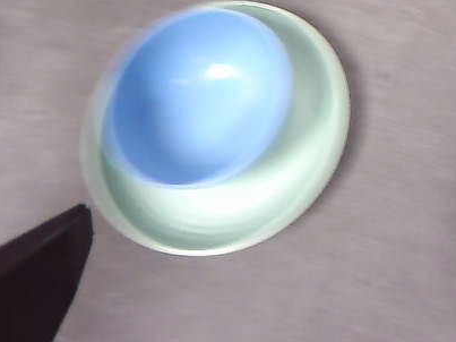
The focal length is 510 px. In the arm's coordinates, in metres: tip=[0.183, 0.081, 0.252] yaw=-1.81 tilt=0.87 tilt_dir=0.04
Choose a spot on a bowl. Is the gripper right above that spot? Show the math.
Bowl: pixel (203, 97)
Going straight down, the gripper lands at: (388, 300)
Gap right in the image ≈ -0.133 m
Gap up in the image ≈ 0.153 m
Image right, in the arm's axes = (cos(yaw), sin(yaw)) = (cos(-1.81), sin(-1.81)) = (-0.237, -0.972)
Image up, in the arm's axes = (-sin(yaw), cos(yaw)) = (0.972, -0.237)
Move = gap right × image right + gap up × image up = -0.133 × (-0.237, -0.972) + 0.153 × (0.972, -0.237) = (0.180, 0.093) m
Target = tip + move = (0.183, 0.081) + (0.180, 0.093) = (0.363, 0.174) m
Length of the move = √(0.180² + 0.093²) = 0.203 m
Lined up (within 0.02 m)? 0.203 ≥ 0.02, so no
